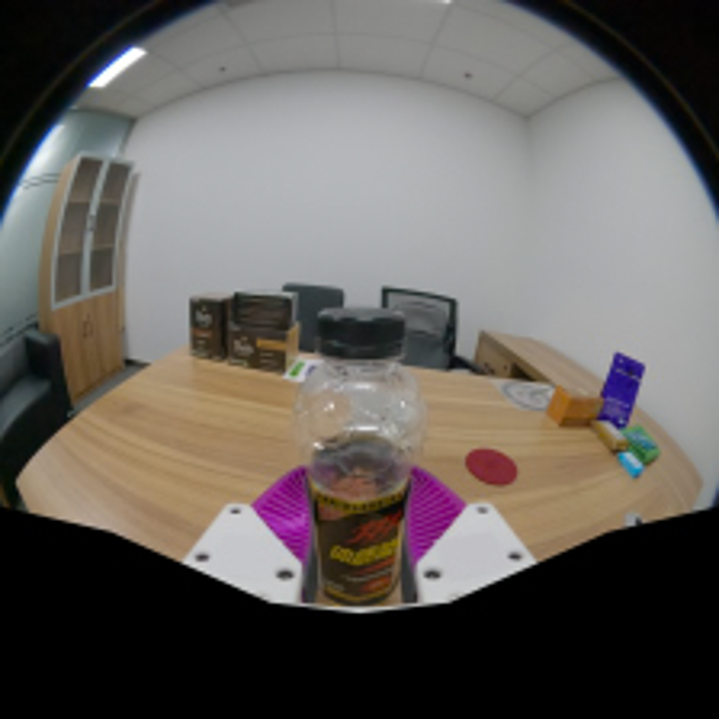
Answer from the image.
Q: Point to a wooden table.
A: 194,434
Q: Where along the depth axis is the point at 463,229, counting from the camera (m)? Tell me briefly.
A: The point at 463,229 sits about 1.627 metres away.
